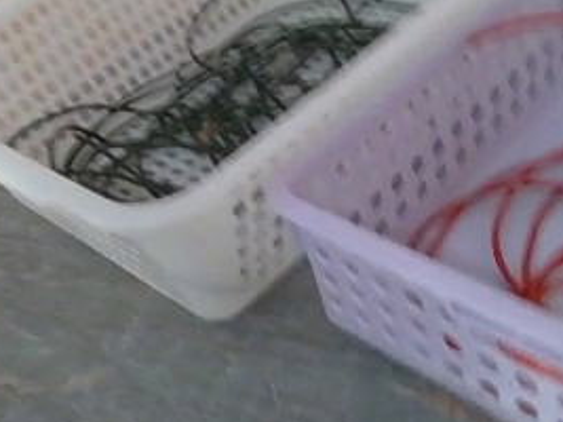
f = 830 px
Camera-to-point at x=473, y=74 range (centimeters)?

39.2 cm

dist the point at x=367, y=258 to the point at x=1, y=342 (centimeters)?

21.9 cm

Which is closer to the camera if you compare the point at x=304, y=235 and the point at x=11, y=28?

the point at x=304, y=235

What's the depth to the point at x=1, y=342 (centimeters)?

41.1 cm

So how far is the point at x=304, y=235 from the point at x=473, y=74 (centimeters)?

11.8 cm

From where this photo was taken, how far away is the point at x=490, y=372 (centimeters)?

30.1 cm

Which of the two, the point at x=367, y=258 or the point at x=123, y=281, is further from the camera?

the point at x=123, y=281

